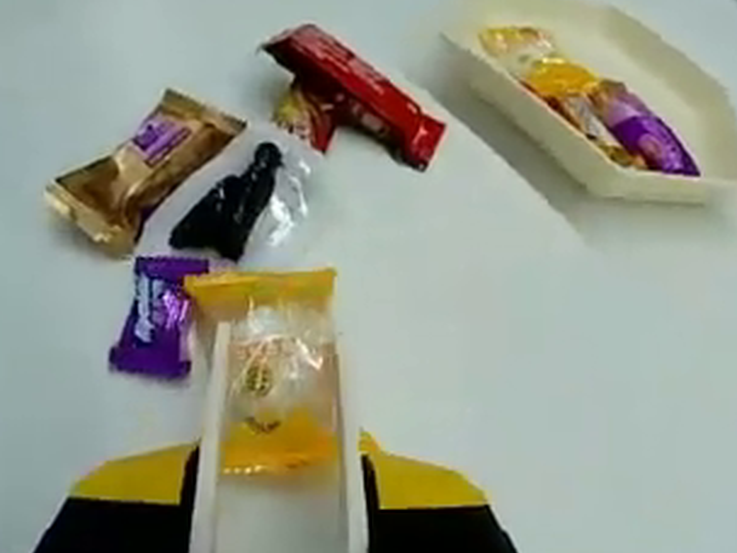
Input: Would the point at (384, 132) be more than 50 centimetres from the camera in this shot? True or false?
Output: False
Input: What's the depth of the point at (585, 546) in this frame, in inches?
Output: 6 inches
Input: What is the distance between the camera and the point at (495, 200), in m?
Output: 0.22 metres
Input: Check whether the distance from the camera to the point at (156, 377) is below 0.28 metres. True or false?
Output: True
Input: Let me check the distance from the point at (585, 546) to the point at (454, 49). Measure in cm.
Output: 23 centimetres
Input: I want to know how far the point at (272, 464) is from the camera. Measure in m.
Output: 0.13 metres
